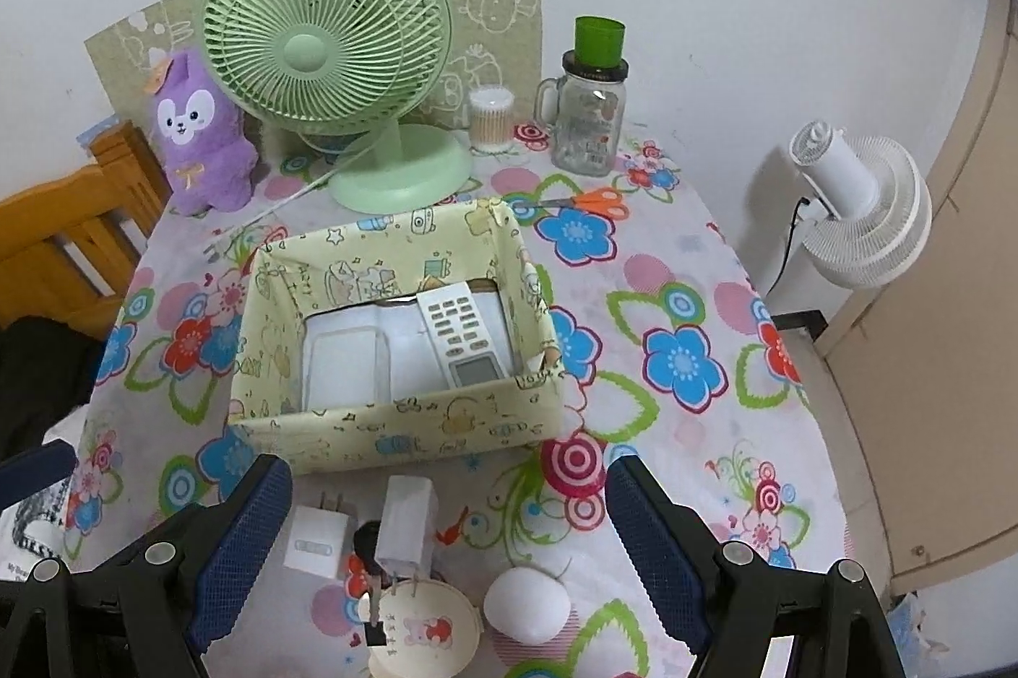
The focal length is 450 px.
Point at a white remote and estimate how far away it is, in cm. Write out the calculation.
Pixel: (464, 350)
Opposite edges: (433, 345), (486, 325)
Size in pixels = √((486 − 433)² + (345 − 325)²) = 57 px
Physical size ≈ 4.3 cm
Depth = focal length × physical size / size in pixels = 450 × 4.3 / 57 = 33.9 cm
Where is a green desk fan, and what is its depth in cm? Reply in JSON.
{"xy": [324, 14], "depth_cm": 24.5}
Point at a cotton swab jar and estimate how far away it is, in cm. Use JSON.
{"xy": [493, 105], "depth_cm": 46.4}
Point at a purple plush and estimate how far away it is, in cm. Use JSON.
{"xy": [207, 158], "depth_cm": 44.5}
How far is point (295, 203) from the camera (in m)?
0.50
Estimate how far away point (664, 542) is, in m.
0.08
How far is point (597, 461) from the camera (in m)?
0.30
